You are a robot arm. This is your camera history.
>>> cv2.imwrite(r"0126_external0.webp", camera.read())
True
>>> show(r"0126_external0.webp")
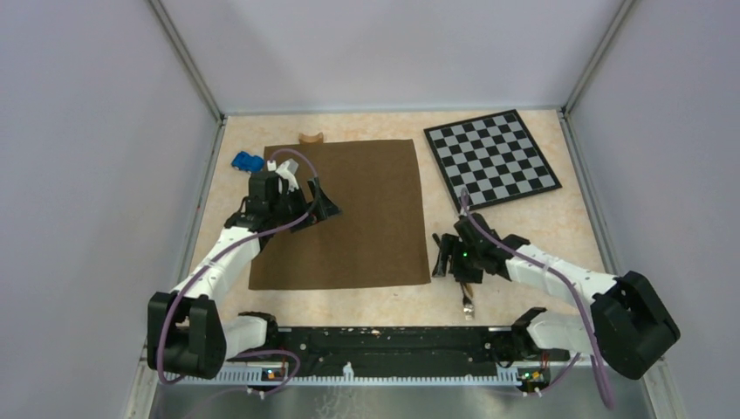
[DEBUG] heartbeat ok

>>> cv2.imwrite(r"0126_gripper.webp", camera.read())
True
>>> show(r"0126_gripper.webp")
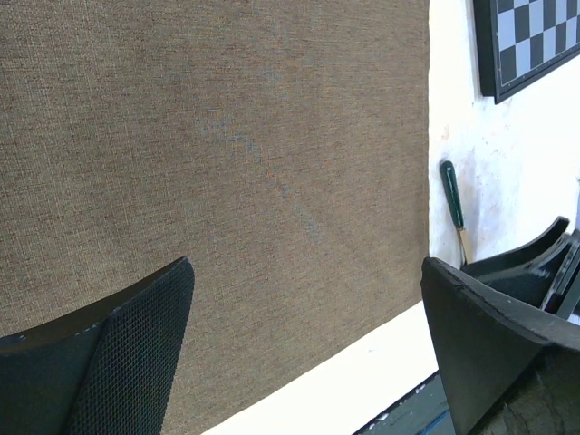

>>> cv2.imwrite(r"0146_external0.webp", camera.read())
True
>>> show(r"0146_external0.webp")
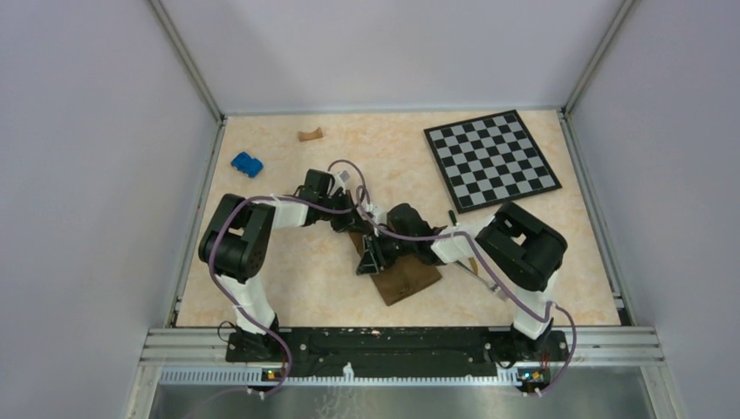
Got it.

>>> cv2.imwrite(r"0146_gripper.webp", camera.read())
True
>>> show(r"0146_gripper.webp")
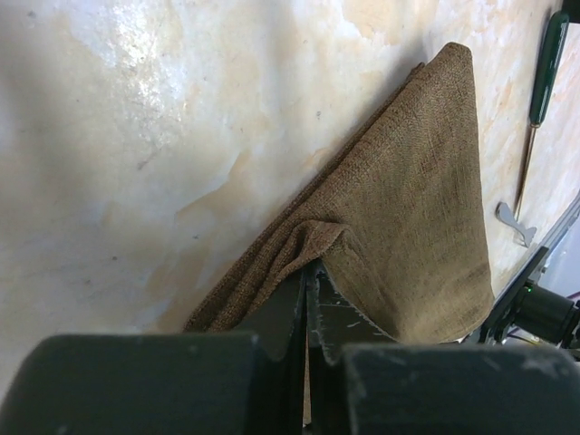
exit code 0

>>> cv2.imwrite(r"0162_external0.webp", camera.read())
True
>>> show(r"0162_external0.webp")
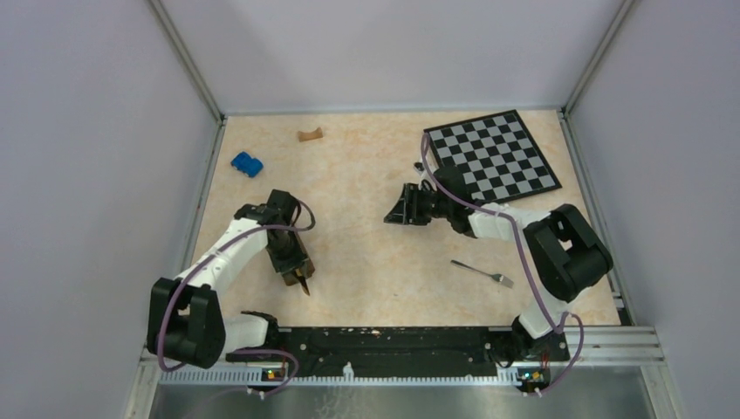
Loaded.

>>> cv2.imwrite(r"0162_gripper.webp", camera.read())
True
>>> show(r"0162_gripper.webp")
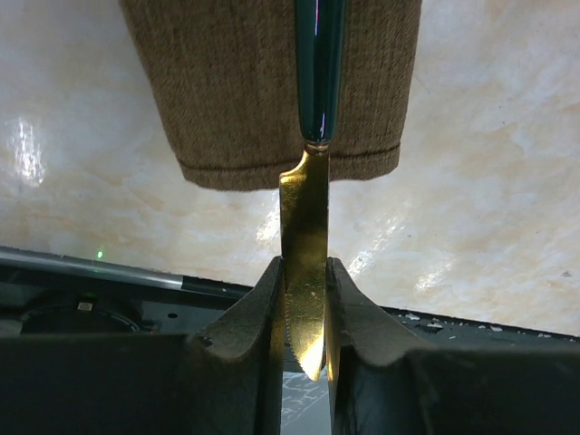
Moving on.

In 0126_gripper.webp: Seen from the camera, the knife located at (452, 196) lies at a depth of 41 centimeters.
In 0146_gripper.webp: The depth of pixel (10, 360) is 9 centimeters.
